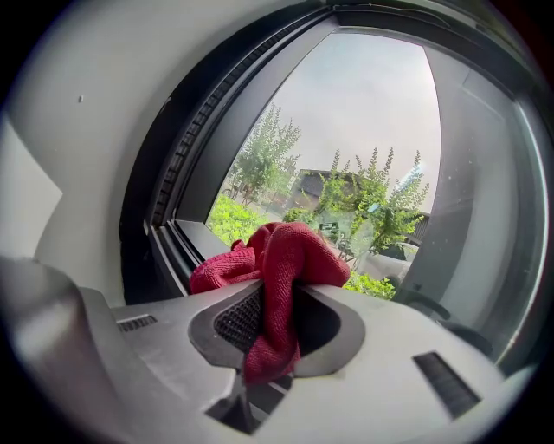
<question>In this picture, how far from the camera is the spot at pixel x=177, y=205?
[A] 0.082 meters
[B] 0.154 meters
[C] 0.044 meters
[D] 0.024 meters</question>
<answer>B</answer>
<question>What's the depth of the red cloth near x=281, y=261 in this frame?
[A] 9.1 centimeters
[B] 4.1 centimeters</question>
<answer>A</answer>
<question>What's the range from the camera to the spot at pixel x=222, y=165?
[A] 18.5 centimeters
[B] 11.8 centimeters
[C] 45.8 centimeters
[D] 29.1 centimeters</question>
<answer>A</answer>
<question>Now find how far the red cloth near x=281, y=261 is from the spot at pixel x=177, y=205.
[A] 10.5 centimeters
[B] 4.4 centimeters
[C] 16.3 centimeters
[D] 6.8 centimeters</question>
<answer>C</answer>
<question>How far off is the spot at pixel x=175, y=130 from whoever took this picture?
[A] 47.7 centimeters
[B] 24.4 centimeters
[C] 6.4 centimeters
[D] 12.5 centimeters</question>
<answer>D</answer>
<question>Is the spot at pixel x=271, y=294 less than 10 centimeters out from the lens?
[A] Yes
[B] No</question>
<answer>A</answer>
